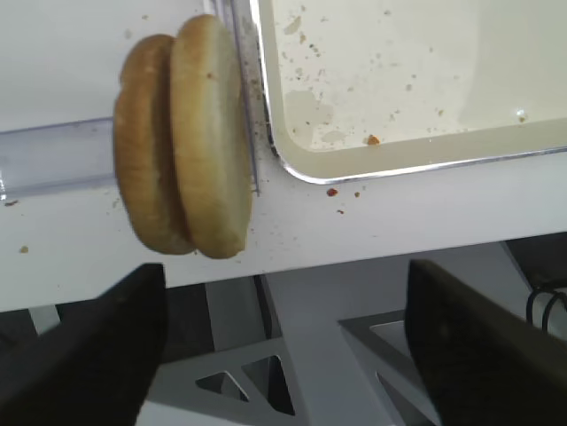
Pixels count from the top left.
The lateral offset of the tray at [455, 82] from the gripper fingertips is 0.090 metres right.
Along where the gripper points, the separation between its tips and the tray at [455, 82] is 0.132 metres.
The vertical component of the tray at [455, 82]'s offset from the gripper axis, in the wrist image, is 0.040 metres up.
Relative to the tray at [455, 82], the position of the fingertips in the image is lower.
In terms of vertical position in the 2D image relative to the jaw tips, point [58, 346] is further down.
